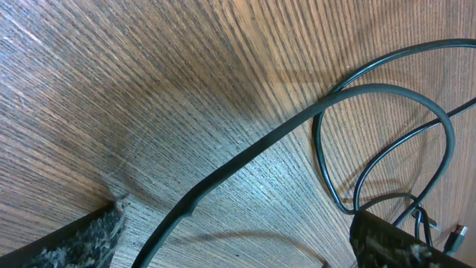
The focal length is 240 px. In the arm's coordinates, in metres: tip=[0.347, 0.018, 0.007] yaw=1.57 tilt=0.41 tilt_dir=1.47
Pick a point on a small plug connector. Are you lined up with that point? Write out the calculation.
Small plug connector: pixel (454, 243)
Going straight down, the gripper lands at: (218, 186)
Error right in the picture ≈ 0.329 m
Error up in the picture ≈ -0.206 m
Picture right, in the arm's axes = (cos(yaw), sin(yaw)) = (cos(1.57), sin(1.57)) = (0.001, 1.000)
Picture up, in the arm's axes = (-sin(yaw), cos(yaw)) = (-1.000, 0.001)
Move = error right × picture right + error up × picture up = 0.329 × (0.001, 1.000) + (-0.206) × (-1.000, 0.001) = (0.206, 0.329) m
Goal = tip + move = (0.347, 0.018) + (0.206, 0.329) = (0.553, 0.347) m
Distance to move = √(0.206² + 0.329²) = 0.388 m
Lined up (within 0.02 m)? 0.388 ≥ 0.02, so no
